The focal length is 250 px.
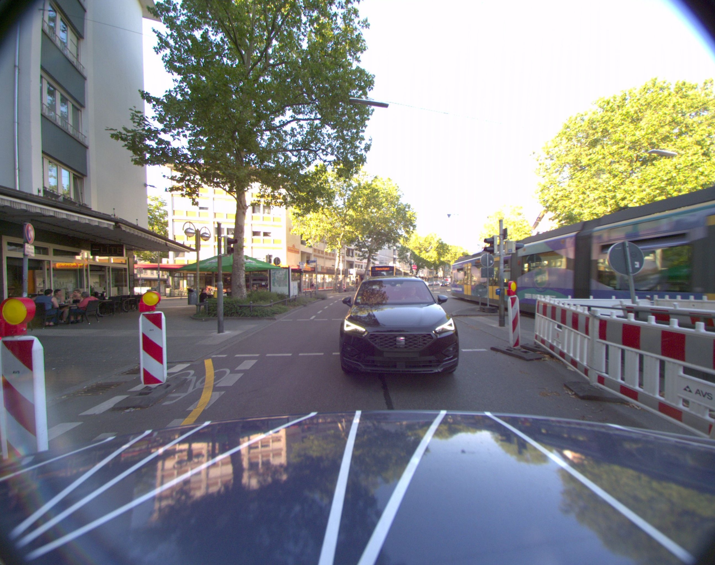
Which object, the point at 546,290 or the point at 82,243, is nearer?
the point at 546,290

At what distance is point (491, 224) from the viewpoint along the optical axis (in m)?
55.1

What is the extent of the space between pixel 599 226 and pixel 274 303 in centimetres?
1227

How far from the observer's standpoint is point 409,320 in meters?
3.94

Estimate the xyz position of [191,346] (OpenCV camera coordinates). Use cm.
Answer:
(-444, 163, 667)

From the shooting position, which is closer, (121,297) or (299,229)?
(121,297)

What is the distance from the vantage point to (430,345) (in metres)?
3.32

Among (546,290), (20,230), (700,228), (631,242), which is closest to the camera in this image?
(700,228)

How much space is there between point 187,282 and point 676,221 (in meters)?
40.0

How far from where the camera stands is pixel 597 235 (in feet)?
22.4

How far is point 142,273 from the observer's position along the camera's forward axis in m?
24.5

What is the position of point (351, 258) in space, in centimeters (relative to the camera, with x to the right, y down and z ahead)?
(-171, -619, 5713)

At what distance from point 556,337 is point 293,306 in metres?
12.2

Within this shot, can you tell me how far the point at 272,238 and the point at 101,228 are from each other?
79.2 feet

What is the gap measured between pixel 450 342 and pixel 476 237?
65.6 m

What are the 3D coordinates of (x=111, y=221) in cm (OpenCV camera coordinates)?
(-821, -212, 834)

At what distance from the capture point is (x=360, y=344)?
11.5 feet

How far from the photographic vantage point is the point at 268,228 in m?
31.6

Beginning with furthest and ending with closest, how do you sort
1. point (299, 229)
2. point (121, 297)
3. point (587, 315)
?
point (299, 229) > point (121, 297) > point (587, 315)

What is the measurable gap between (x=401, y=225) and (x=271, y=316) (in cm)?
3455

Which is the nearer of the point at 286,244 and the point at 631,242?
the point at 631,242

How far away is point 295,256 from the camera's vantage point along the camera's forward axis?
114ft

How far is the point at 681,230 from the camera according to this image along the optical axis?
505 centimetres
